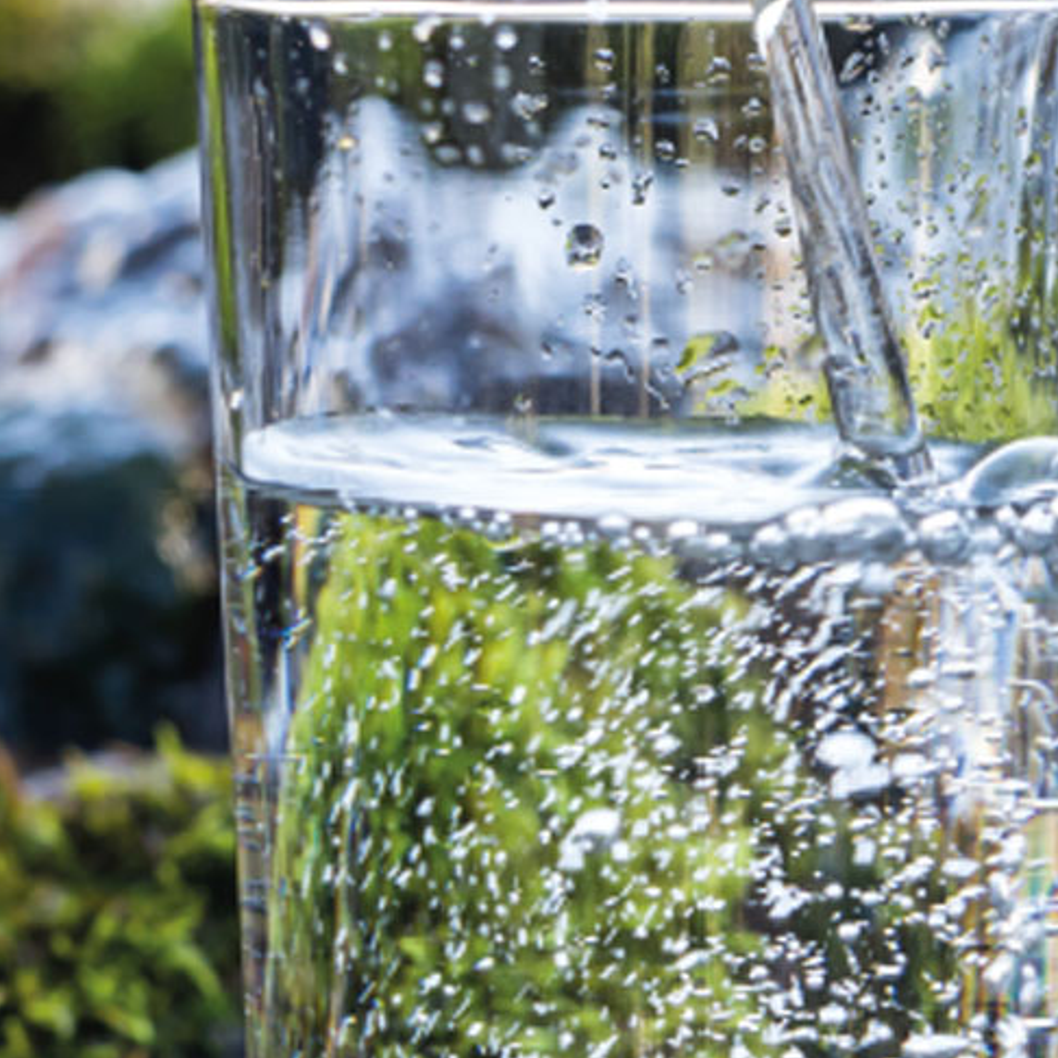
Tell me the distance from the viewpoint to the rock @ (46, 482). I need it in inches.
33.1 inches.
